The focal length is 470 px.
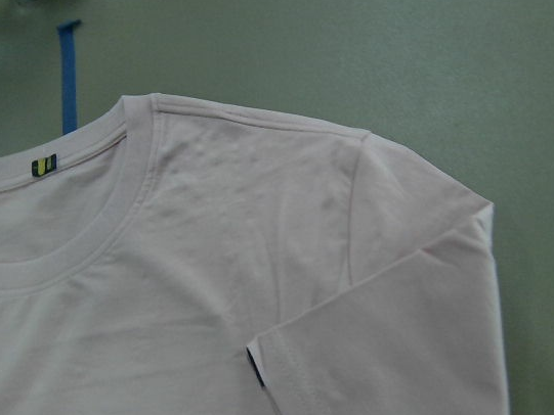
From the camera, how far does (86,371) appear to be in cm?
25.2

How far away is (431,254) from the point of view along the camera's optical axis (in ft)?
0.779

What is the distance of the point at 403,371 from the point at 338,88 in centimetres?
15.9

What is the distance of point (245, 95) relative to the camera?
0.288m

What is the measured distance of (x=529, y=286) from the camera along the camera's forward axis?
0.225 meters

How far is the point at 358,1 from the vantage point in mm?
293

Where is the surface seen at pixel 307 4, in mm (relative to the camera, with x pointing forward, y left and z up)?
(300, -19, 128)

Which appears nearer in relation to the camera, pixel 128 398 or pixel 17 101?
pixel 128 398

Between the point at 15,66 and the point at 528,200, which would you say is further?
the point at 15,66

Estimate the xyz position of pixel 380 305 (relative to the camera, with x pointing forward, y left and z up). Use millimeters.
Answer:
(234, -51, -48)

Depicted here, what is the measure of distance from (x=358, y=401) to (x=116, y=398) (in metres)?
0.124

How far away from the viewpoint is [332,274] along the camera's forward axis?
24.3cm

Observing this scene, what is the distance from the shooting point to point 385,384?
22.2cm

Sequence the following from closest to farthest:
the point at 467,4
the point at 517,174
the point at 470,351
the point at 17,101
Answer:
the point at 470,351 → the point at 517,174 → the point at 467,4 → the point at 17,101

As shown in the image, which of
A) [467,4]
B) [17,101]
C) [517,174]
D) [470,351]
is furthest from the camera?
[17,101]

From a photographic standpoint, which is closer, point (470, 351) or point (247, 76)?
point (470, 351)

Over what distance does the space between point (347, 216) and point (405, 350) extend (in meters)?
0.073

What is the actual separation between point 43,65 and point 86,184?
10.0cm

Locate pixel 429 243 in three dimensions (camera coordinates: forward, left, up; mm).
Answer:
(239, -77, -18)

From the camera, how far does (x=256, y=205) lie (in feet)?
0.865

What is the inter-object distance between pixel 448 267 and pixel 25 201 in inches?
9.84

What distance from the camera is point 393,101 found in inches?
10.56
